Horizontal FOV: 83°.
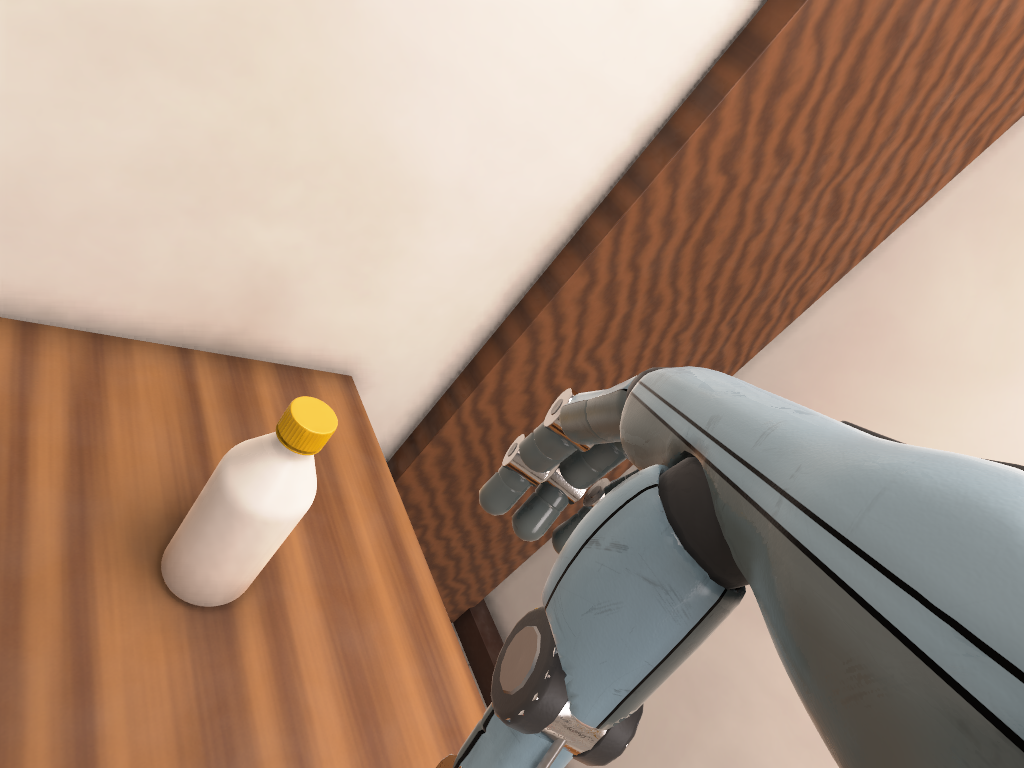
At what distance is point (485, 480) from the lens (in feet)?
3.319

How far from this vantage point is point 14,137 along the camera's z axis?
0.397m

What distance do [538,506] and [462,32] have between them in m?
0.419

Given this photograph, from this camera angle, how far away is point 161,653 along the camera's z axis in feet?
1.252

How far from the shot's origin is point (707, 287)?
34.01 inches

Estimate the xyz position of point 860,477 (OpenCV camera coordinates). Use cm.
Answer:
(4.3, 1.1, 7.1)

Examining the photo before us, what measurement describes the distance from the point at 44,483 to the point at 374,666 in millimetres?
278

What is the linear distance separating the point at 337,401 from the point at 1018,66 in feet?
3.351

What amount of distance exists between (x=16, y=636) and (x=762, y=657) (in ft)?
3.753

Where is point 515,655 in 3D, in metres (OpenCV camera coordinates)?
(0.001, 0.056, 0.119)

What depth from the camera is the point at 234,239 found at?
1.714 ft

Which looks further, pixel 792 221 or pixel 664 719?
pixel 664 719

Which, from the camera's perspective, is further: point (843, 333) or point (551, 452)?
point (843, 333)

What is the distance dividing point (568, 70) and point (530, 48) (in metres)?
0.049

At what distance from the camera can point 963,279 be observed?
3.186 ft

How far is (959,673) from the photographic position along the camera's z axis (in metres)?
0.050

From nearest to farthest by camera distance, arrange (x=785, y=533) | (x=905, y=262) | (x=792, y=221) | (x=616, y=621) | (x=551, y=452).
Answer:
(x=785, y=533) → (x=616, y=621) → (x=551, y=452) → (x=792, y=221) → (x=905, y=262)

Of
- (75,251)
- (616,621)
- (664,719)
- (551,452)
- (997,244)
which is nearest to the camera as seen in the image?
(616,621)

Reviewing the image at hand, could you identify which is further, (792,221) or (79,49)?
(792,221)

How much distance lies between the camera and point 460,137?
1.798 ft

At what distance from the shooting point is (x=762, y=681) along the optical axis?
1.095m

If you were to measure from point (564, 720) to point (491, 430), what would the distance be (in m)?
0.785

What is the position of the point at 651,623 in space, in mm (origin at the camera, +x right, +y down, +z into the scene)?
(24, 42, 101)
